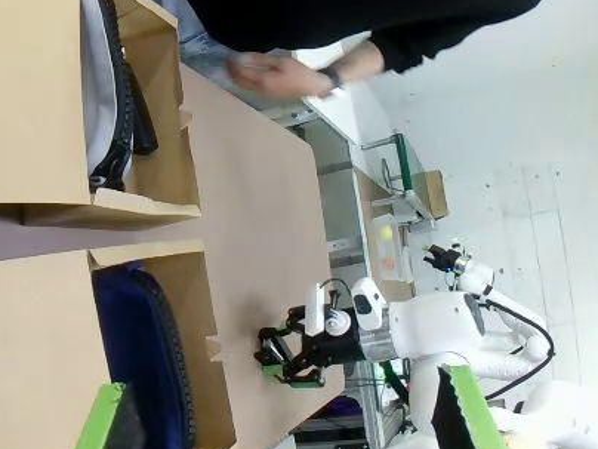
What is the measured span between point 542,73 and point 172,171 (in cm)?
304.7

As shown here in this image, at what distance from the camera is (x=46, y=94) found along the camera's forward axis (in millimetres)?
386

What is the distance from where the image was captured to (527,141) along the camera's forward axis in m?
2.994

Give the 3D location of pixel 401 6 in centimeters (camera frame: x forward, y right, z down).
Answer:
(78.1, 16.2, -33.9)

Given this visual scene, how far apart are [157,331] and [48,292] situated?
0.411 ft

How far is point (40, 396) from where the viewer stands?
34.3 cm

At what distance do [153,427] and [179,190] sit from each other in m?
0.259

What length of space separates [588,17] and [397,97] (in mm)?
1296

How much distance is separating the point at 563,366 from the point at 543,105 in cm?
154.7

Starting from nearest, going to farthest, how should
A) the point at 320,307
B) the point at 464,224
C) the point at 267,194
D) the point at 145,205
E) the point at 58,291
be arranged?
the point at 58,291 → the point at 145,205 → the point at 320,307 → the point at 267,194 → the point at 464,224

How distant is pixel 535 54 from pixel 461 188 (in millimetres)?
925

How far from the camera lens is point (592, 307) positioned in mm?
2779

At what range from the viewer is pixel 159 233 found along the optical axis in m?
0.640

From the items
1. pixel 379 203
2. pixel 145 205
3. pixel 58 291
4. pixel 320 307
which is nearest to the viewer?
pixel 58 291

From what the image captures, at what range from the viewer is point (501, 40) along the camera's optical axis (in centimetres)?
272.8

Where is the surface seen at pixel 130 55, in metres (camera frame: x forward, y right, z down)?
(0.614, -0.204, -0.208)

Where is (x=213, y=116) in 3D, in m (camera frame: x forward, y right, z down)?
(0.831, -0.134, -0.171)

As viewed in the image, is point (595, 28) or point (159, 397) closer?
point (159, 397)

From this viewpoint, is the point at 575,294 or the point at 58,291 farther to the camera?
the point at 575,294

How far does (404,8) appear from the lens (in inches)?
30.91

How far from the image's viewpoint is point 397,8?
78.5 cm

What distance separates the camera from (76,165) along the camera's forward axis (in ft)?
1.312

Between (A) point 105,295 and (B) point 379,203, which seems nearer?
(A) point 105,295
